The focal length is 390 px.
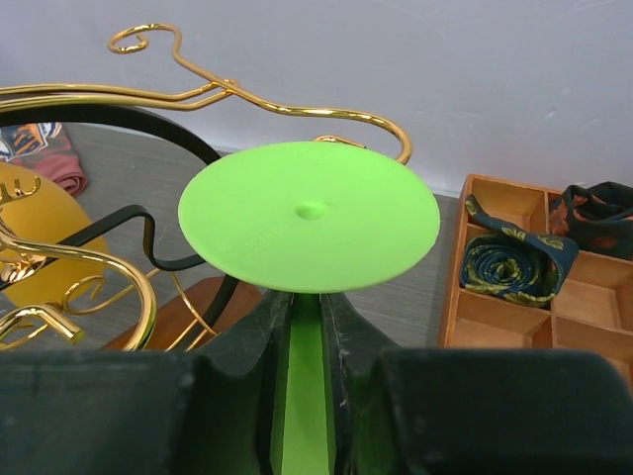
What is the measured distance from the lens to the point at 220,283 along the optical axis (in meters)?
0.422

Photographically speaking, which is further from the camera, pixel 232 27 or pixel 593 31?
pixel 232 27

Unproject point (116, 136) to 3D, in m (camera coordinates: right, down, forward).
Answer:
(-0.315, -0.171, 0.622)

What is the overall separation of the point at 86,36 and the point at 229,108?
22.6 cm

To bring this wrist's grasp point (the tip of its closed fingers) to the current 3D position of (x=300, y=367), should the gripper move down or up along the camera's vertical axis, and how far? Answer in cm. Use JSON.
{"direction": "down", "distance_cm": 2.0}

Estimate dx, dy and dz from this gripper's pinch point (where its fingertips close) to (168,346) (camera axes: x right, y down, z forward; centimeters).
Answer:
(-13.5, 8.3, 22.3)

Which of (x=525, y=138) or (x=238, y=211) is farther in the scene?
(x=525, y=138)

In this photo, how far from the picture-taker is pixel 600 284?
1.329 ft

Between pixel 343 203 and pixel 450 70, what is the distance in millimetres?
379

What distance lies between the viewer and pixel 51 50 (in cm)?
58.8

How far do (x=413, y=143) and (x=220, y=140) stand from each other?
29.7cm

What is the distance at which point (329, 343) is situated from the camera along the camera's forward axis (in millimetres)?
86

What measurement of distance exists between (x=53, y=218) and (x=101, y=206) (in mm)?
265

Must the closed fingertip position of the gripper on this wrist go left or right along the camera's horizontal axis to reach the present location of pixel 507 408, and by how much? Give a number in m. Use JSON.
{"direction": "right", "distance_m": 0.018}

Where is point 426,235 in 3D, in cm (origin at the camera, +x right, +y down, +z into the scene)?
(3.1, -0.2, 10.4)

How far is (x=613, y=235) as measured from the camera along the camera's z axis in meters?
0.367

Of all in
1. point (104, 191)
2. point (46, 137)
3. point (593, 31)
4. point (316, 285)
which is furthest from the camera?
point (46, 137)

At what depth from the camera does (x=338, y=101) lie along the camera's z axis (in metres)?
0.491

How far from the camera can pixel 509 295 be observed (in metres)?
0.344

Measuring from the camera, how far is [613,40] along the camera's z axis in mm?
352

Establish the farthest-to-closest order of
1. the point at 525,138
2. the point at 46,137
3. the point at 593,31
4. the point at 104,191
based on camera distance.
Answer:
the point at 46,137 > the point at 104,191 > the point at 525,138 > the point at 593,31

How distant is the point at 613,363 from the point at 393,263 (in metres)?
0.377

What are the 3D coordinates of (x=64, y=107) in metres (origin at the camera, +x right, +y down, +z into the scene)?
(-0.103, -0.056, 0.161)

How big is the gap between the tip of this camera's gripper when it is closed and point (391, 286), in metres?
0.290

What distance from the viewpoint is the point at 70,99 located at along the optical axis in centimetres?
16.1

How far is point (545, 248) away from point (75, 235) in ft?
1.178

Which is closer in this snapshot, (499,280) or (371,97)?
(499,280)
